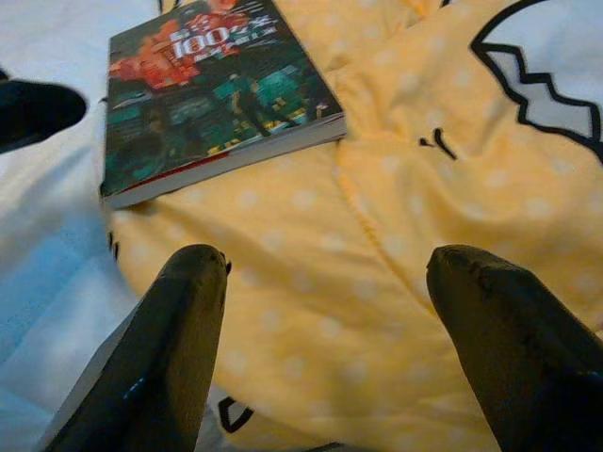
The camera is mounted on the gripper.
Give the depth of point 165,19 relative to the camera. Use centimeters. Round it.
It's roughly 32 cm from the lens.

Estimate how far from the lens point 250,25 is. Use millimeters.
Depth: 287 mm.

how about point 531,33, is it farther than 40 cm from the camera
nope

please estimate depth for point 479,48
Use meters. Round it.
Its depth is about 0.23 m.

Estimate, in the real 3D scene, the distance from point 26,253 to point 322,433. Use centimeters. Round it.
Approximately 21 cm.

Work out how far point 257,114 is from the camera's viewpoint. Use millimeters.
The depth is 225 mm.

